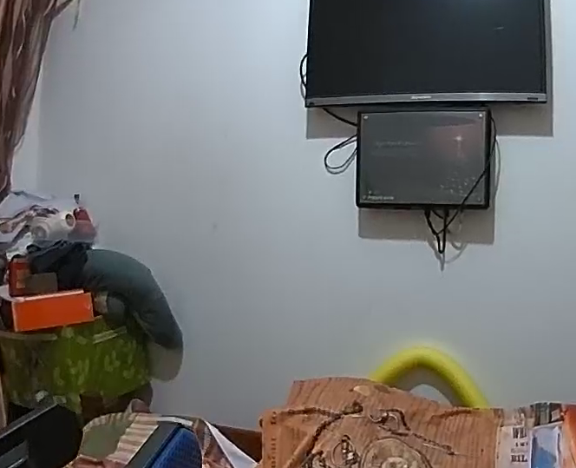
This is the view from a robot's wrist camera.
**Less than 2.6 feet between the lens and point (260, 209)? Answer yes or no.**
no

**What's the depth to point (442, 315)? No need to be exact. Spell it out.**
five feet

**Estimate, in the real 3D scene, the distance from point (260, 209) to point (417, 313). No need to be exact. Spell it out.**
two feet

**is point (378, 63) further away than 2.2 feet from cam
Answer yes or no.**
yes

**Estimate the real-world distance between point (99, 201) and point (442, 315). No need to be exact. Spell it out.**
five feet

